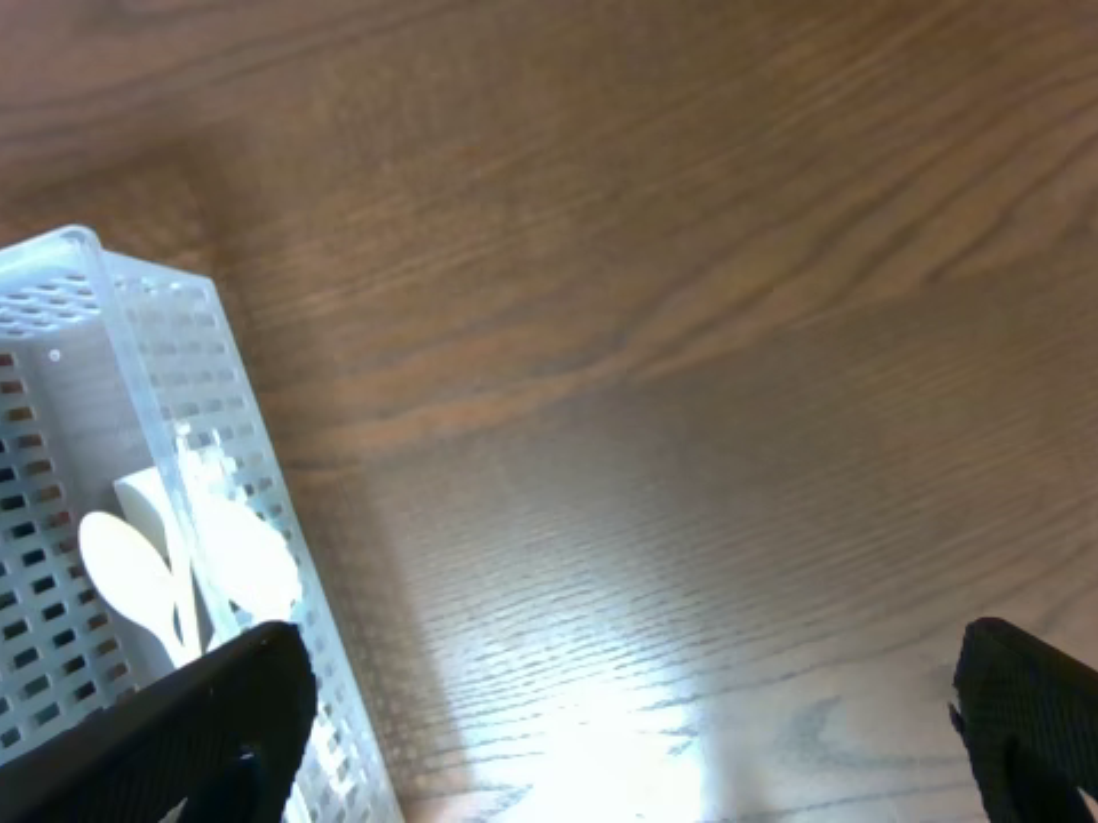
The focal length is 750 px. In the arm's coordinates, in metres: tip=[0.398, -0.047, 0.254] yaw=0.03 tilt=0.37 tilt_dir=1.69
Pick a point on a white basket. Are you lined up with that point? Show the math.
White basket: pixel (69, 373)
Spot straight below the gripper: (642, 448)
Offset right in the image ~ -0.287 m
Offset up in the image ~ 0.035 m
Image right, in the arm's axes = (cos(yaw), sin(yaw)) = (cos(0.03), sin(0.03)) = (1.000, 0.030)
Image up, in the arm's axes = (-sin(yaw), cos(yaw)) = (-0.030, 1.000)
Move = offset right * image right + offset up * image up = -0.287 * (1.000, 0.030) + 0.035 * (-0.030, 1.000) = (-0.288, 0.026) m
New position = tip + move = (0.398, -0.047) + (-0.288, 0.026) = (0.110, -0.021) m
Distance to move = sqrt((-0.288)**2 + 0.026**2) = 0.289 m
Lined up (within 0.02 m)? 0.289 >= 0.02, so no
